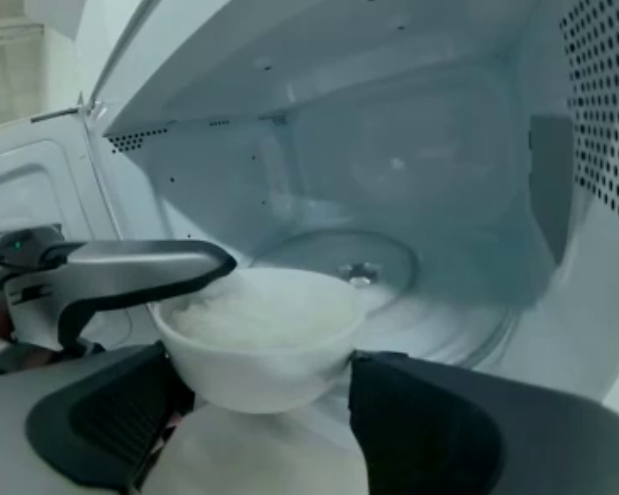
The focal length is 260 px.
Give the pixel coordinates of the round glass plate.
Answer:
[372, 260]

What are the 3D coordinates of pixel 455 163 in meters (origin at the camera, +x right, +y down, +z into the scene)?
(0.157, -0.085, 0.255)

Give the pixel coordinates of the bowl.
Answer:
(256, 326)

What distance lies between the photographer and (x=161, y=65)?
0.08 m

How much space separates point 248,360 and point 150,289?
0.06 metres

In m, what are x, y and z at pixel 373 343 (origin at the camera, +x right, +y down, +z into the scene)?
(0.042, 0.061, 0.164)

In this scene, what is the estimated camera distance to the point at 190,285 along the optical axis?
0.11 m

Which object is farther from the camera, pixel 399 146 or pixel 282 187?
pixel 282 187

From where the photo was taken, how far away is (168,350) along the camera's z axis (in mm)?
79

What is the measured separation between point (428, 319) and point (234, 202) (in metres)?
0.24

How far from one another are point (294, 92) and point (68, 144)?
23.4 cm

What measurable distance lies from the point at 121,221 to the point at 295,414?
0.659ft

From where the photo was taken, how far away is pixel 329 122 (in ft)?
1.03

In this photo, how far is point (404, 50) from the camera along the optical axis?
0.18m

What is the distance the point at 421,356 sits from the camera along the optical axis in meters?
0.14

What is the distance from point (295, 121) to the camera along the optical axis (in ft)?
1.10

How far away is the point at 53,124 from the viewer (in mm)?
125

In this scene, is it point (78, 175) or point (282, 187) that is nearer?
point (78, 175)

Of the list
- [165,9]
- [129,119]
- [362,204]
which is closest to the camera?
[165,9]
